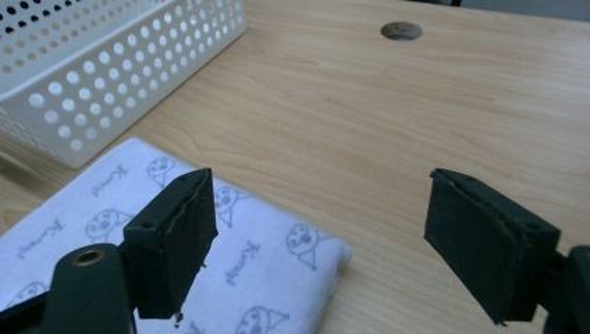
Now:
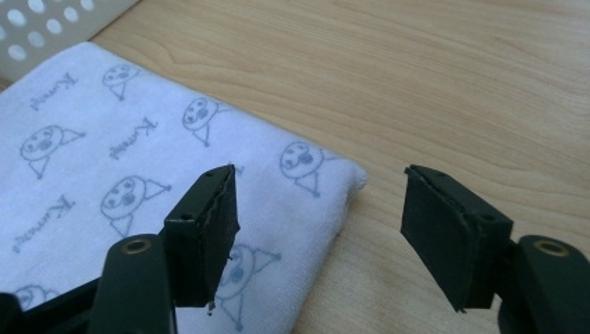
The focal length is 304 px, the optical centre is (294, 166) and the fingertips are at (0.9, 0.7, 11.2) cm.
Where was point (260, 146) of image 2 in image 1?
[272, 228]
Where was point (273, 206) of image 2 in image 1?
[282, 277]
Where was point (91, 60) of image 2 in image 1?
[137, 154]
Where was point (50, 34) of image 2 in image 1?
[102, 127]
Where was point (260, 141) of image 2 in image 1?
[271, 224]
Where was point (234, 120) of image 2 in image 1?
[251, 206]
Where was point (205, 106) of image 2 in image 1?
[228, 194]
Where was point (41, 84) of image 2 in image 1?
[100, 174]
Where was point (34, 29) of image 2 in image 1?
[90, 126]
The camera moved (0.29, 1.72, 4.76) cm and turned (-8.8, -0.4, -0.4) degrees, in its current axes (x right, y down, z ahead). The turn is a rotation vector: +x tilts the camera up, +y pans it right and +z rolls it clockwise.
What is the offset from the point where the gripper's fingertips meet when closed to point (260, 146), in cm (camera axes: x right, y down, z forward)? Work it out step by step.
Match in image 1: (272, 228)
Lens distortion: small
With the camera's turn undone = (272, 228) rotated by (8.8, 0.4, 0.4) degrees = (274, 180)
Shift in y = 180 − 146 = 34 px
Pixels from centre = 180 − 166 = 14 px
Depth = (focal length × move down − pixels from centre × move ahead) ÷ shift = (304 × 1.72 − 14 × 4.76) ÷ 34 = (522.88 − 66.64) ÷ 34 = 456.24 ÷ 34 = 13.4 cm
Right of the camera = (x − centre x) × depth ÷ focal length = (260 − 294) × 13.4 ÷ 304 = -1.5 cm
Down from the camera = (y − centre y) × depth ÷ focal length = (146 − 166) × 13.4 ÷ 304 = -0.9 cm
Offset = (right, down, depth) − fingertips = (-1.5, -0.9, 13.4) − (0.9, 0.7, 11.2) = (-2.4, -1.6, 2.2) cm
Would closing now pinch that exact spot? no
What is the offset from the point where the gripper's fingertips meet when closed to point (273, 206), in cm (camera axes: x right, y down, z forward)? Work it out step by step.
Match in image 1: (282, 277)
Lens distortion: small
With the camera's turn undone = (282, 277) rotated by (8.8, 0.4, 0.4) degrees = (284, 226)
Shift in y = 226 − 206 = 20 px
Pixels from centre = 226 − 166 = 60 px
Depth = (focal length × move down − pixels from centre × move ahead) ÷ shift = (304 × 1.72 − 60 × 4.76) ÷ 20 = (522.88 − 285.6) ÷ 20 = 237.28 ÷ 20 = 11.9 cm
Right of the camera = (x − centre x) × depth ÷ focal length = (273 − 294) × 11.9 ÷ 304 = -0.8 cm
Down from the camera = (y − centre y) × depth ÷ focal length = (206 − 166) × 11.9 ÷ 304 = 1.6 cm
Offset = (right, down, depth) − fingertips = (-0.8, 1.6, 11.9) − (0.9, 0.7, 11.2) = (-1.7, 0.9, 0.7) cm
Would closing now pinch that exact spot? maybe
